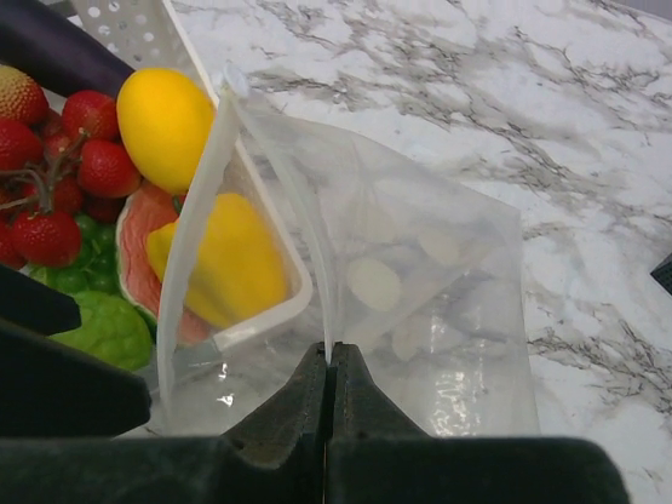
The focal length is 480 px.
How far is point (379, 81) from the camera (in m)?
0.437
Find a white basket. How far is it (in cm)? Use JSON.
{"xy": [142, 30], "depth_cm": 38.1}
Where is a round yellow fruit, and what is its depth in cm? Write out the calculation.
Position in the image: (166, 112)
Endpoints: (141, 173), (179, 72)
Size in the image = sqrt((179 - 141)^2 + (173 - 72)^2) = 108 px
Actual size ≈ 7.2 cm
Depth = focal length * actual size / size in the image = 480 * 7.2 / 108 = 32.0 cm
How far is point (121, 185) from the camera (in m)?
0.319
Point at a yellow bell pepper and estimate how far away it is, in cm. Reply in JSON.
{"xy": [236, 281], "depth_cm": 29.8}
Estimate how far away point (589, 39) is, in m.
0.473
